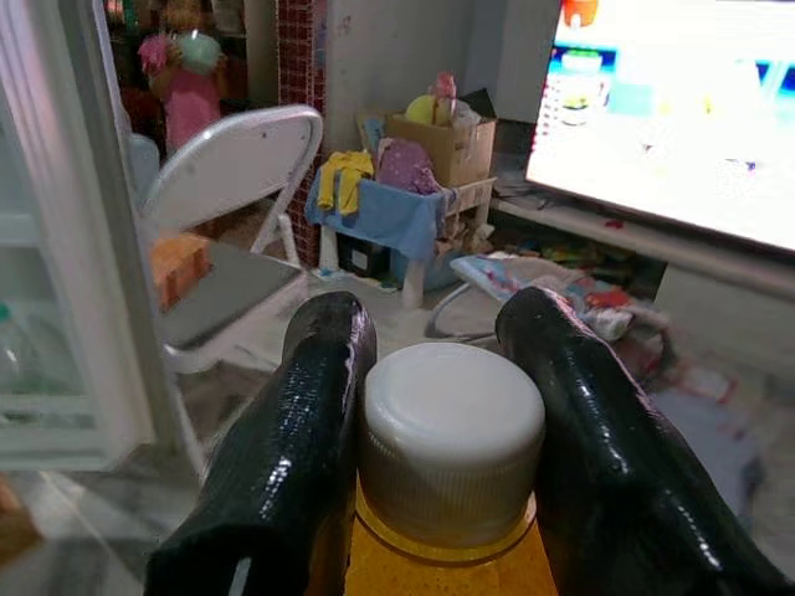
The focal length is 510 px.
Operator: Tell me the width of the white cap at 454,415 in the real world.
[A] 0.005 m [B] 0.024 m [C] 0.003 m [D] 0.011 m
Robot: [B]
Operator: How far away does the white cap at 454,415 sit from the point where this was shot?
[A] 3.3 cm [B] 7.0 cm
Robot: [B]
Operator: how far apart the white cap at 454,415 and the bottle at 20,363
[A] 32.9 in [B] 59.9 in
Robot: [A]
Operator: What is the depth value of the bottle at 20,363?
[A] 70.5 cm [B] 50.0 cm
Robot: [A]
